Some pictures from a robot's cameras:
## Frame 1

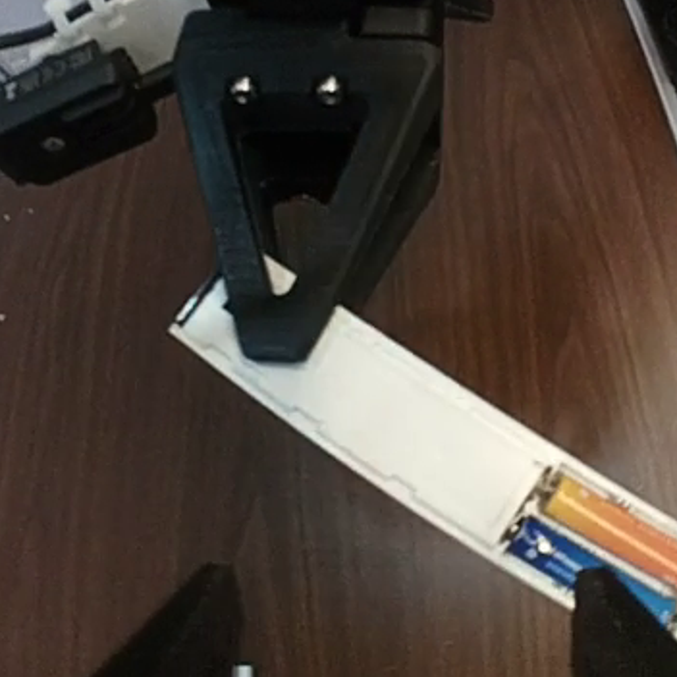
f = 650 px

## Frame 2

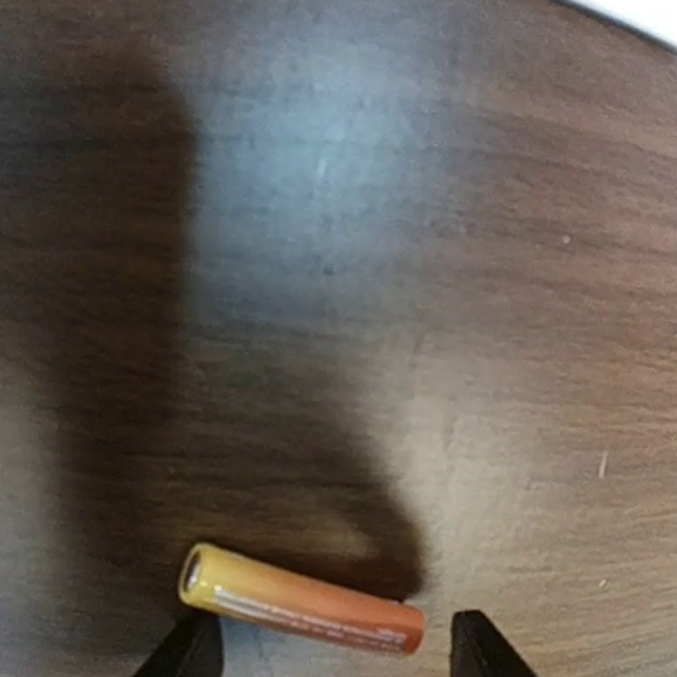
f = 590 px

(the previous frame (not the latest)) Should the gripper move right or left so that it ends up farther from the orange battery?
left
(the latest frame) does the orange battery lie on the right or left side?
left
